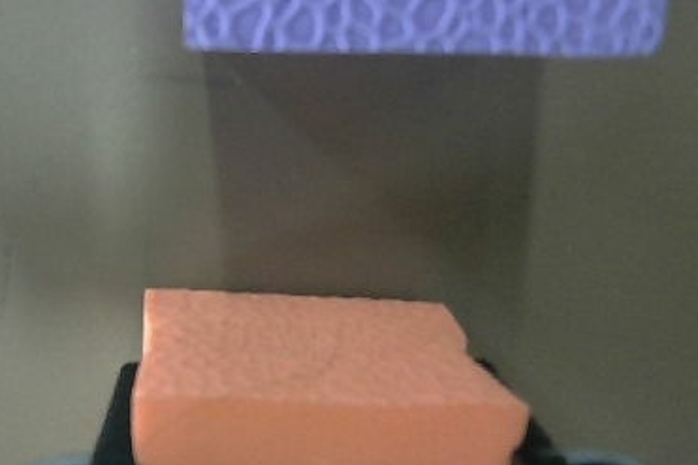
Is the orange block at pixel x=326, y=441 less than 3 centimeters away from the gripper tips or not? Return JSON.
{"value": false}
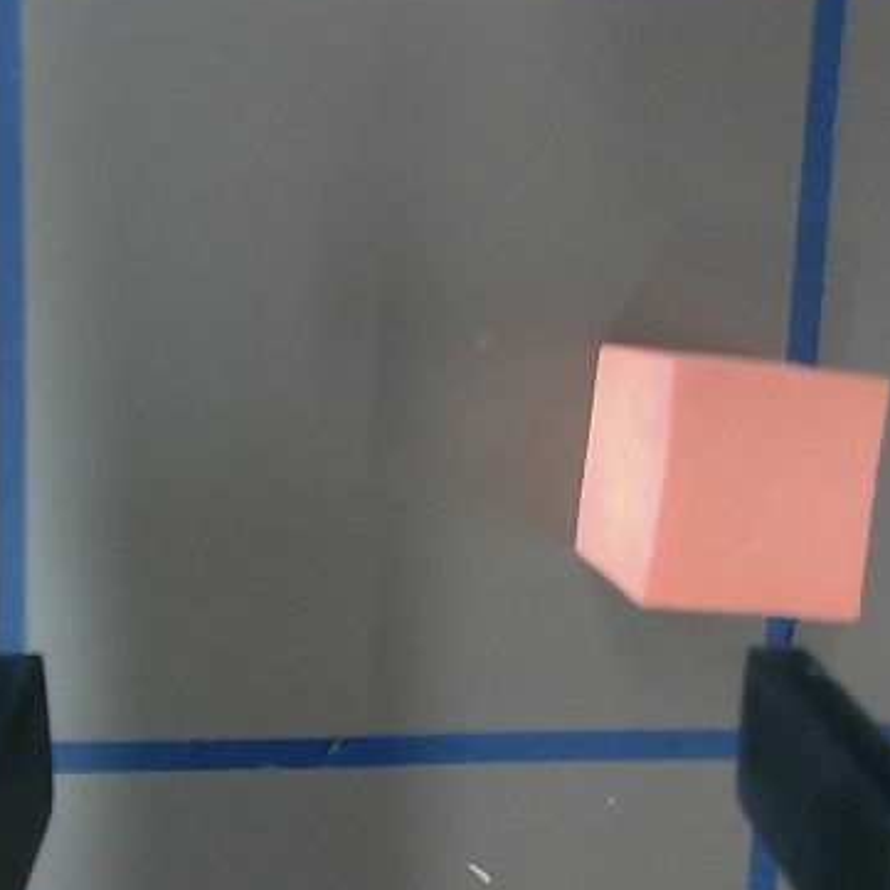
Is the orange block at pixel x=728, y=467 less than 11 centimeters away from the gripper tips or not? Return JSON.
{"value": false}
